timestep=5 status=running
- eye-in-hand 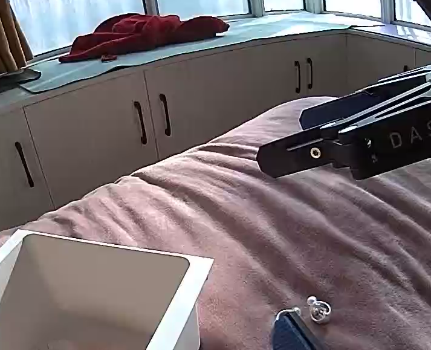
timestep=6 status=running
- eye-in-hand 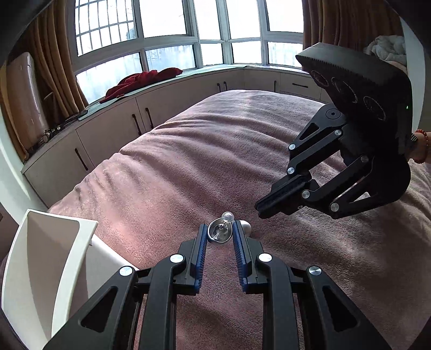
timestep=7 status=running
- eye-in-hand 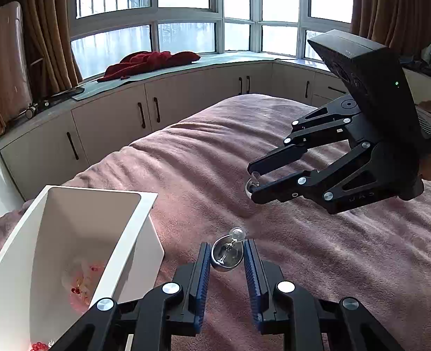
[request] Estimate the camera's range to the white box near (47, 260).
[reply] 20.7 cm.
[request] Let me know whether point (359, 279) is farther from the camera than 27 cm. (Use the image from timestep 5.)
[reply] Yes.
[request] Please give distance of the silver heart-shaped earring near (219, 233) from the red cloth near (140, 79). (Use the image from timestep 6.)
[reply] 112.8 cm.
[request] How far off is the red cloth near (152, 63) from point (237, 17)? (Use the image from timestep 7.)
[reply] 135.9 cm.
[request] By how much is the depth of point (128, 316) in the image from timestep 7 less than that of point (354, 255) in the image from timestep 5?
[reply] 30.2 cm.
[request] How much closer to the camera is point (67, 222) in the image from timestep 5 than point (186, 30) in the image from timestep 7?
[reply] 106.5 cm.
